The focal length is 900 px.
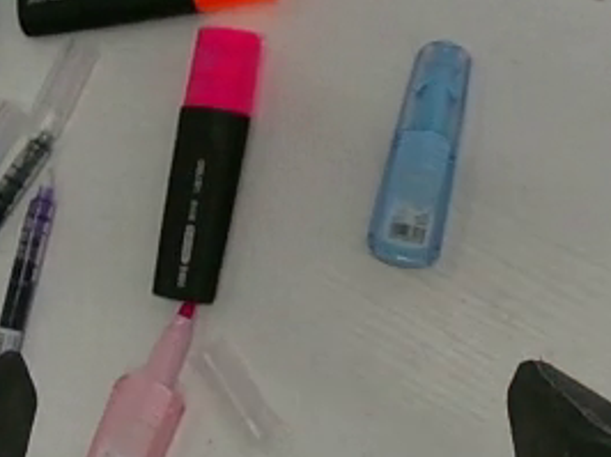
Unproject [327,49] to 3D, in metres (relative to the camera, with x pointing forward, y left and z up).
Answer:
(0.356, -0.008, 0.070)

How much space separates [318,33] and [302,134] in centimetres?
4.1

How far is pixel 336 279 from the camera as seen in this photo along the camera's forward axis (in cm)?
33.9

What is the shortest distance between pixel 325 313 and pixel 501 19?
13.2cm

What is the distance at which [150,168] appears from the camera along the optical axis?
357 mm

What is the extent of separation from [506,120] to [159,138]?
0.13 m

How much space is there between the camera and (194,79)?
0.35m

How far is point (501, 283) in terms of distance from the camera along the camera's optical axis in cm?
33.1

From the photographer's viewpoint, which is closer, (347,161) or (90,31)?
(347,161)

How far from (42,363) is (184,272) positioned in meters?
0.07

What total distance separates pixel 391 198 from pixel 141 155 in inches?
4.01

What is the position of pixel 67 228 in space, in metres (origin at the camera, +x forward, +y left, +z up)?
(0.356, 0.094, 0.000)

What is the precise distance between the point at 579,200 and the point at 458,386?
0.08 meters

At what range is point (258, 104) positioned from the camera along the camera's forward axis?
35.6 centimetres

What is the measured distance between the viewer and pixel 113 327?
0.35m

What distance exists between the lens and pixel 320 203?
0.34 meters

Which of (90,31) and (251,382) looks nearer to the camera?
(251,382)

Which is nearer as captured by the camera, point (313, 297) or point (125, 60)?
point (313, 297)

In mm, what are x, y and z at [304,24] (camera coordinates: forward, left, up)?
(360, 0, 80)

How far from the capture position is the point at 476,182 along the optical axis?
0.34 metres

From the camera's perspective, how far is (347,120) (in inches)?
13.78
